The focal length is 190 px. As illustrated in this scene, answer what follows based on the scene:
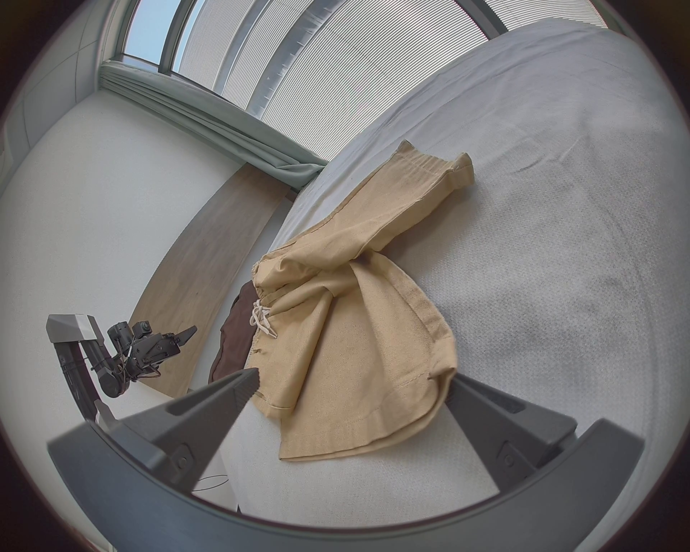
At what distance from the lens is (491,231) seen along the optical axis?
10.6 centimetres

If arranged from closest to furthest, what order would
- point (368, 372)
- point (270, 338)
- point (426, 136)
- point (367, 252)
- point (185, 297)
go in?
point (368, 372) < point (367, 252) < point (426, 136) < point (270, 338) < point (185, 297)

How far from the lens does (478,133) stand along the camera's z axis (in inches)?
5.97

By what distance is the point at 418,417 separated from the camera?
0.275 feet

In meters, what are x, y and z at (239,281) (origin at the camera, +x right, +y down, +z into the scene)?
(-0.571, 0.025, 0.941)

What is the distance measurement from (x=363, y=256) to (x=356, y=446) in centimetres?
15.8

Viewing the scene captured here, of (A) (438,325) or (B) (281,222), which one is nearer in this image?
(A) (438,325)

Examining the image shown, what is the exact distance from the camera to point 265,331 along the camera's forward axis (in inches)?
13.35

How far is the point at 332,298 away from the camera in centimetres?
21.6

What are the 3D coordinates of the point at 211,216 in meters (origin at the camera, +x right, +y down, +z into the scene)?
(-0.772, -0.353, 0.919)

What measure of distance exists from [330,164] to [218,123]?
0.813 meters

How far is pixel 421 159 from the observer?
217 millimetres

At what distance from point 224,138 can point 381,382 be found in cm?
150.8

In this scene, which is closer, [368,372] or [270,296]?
[368,372]

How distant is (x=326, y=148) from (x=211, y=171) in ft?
2.599

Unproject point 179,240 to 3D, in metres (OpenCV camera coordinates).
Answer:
(-0.874, -0.192, 0.782)

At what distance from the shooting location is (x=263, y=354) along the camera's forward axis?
1.033ft

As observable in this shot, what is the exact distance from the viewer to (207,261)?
852 millimetres

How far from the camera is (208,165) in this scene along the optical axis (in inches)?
38.36

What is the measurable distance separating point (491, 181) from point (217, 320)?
108.2cm

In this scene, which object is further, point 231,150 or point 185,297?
point 231,150

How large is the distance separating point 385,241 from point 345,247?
1.55 inches

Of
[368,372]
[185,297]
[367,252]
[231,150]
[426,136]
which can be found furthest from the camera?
[231,150]
